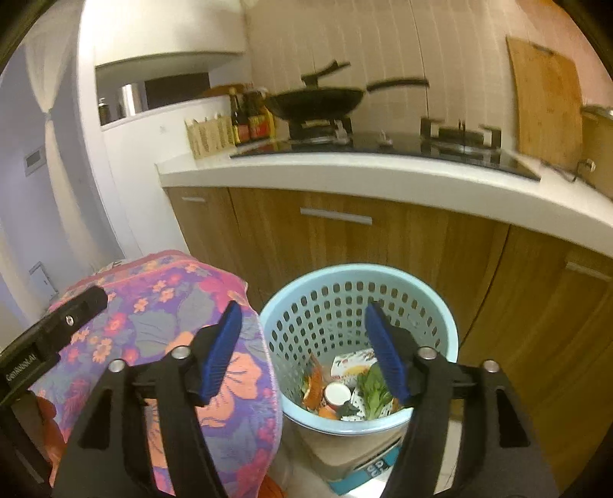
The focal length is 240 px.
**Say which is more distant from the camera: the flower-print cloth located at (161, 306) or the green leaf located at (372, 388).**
green leaf

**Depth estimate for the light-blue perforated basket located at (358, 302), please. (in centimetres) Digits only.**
40.9

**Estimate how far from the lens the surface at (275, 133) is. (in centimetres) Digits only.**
101.1

